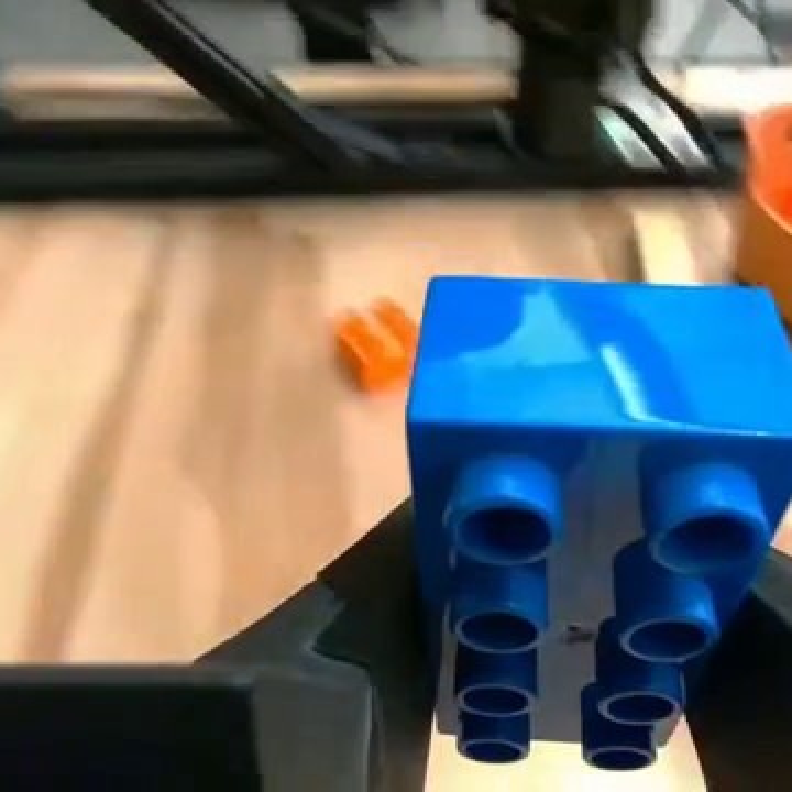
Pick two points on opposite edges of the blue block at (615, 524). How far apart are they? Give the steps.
Actual span ≈ 3.1 cm
Opposite edges: (417, 518), (773, 530)
Apparent span = √((773 - 417)² + (530 - 518)²) = 356 px
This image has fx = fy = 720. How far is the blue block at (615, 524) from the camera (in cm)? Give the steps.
Depth = focal length × actual span / apparent span = 720 × 3.1 / 356 = 6.3 cm
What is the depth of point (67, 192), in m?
0.393
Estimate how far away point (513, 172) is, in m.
0.423
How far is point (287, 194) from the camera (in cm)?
41.0
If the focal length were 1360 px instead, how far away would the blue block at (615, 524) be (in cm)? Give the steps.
Depth = focal length × actual span / apparent span = 1360 × 3.1 / 356 = 11.8 cm
